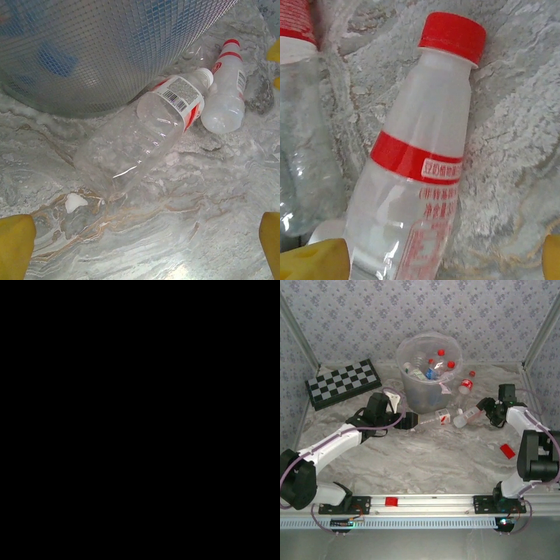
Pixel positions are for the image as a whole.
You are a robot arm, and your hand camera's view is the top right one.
> Need the vertical delta between the gripper's pointing axis and the red-capped bottle at 420,179 in tool coordinates. Answer in m.
0.004 up
> The red-capped bottle at 420,179 sideways from the fingers: how far (m)?
0.011 left
> How much more must the gripper move forward for its fingers to be level with the red-capped bottle at 420,179 (m)? Just the number.
0.038
